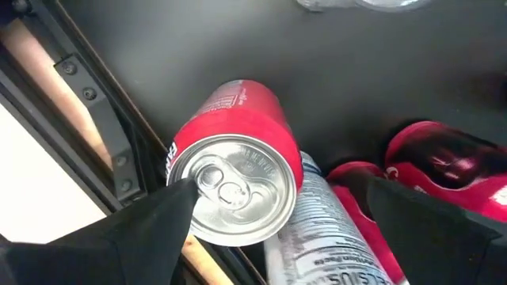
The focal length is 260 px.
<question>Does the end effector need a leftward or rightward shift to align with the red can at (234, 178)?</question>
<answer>left</answer>
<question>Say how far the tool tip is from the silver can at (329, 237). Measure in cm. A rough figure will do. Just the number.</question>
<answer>4</answer>
